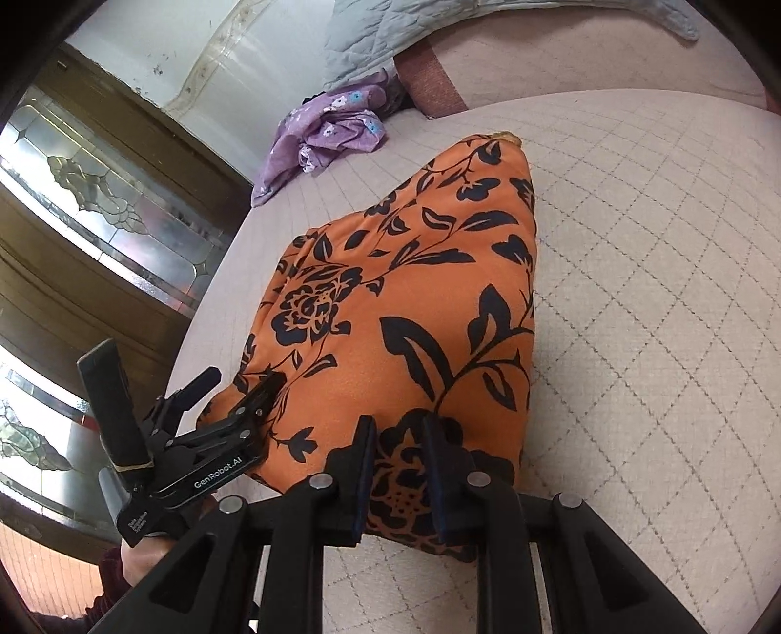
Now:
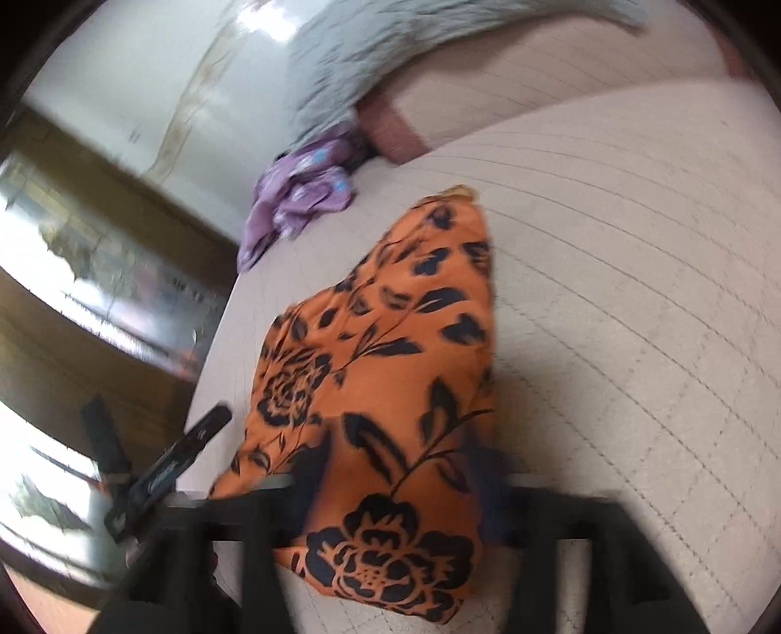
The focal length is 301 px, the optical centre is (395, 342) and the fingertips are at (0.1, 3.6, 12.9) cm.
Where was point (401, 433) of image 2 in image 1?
[449, 337]
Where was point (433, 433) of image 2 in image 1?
[484, 340]
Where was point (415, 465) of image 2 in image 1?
[462, 373]
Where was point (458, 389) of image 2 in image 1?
[509, 301]
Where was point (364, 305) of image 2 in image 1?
[401, 225]
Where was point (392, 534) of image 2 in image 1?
[433, 452]
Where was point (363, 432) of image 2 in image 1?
[404, 337]
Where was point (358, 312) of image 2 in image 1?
[394, 231]
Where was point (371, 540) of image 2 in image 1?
[412, 459]
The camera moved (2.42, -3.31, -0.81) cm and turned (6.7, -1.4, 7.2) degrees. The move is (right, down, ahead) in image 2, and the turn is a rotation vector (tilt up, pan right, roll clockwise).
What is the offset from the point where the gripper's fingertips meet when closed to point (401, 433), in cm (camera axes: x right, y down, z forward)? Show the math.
Same point in image 1: (449, 337)
Lens distortion: small
With the camera's turn undone = (449, 337) rotated by (-6.7, 1.4, -7.2) degrees = (458, 365)
Parallax in y = 365 - 433 = -68 px
Pixels from centre = 365 - 342 = 23 px
Depth = (focal length · move down - pixels from centre · move ahead) / parallax = (301 · (-3.31) - 23 · (-0.81)) / (-68) = (-996.31 - (-18.63)) / (-68) = -977.68 / (-68) = 14.4 cm
Right of the camera = (x - centre x) · depth / focal length = (401 - 395) · 14.4 / 301 = 0.3 cm
Down from the camera = (y - centre y) · depth / focal length = (433 - 342) · 14.4 / 301 = 4.4 cm
Offset = (right, down, depth) - fingertips = (0.3, 4.4, 14.4) - (0.1, 3.6, 12.9) = (0.2, 0.8, 1.5) cm
Between the fingers? maybe
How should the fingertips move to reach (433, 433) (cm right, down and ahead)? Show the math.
Same point in image 1: (484, 340)
Lens distortion: small
With the camera's turn undone = (484, 340) rotated by (-6.7, 1.4, -7.2) degrees = (494, 364)
Parallax in y = 364 - 433 = -69 px
Pixels from centre = 364 - 342 = 22 px
Depth = (focal length · move down - pixels from centre · move ahead) / parallax = (301 · (-3.31) - 22 · (-0.81)) / (-69) = (-996.31 - (-17.82)) / (-69) = -978.49 / (-69) = 14.2 cm
Right of the camera ≈ 1.9 cm
Down from the camera ≈ 4.5 cm
Offset = (right, down, depth) - fingertips = (1.9, 4.5, 14.2) - (0.1, 3.6, 12.9) = (1.8, 0.9, 1.3) cm
Between the fingers? maybe
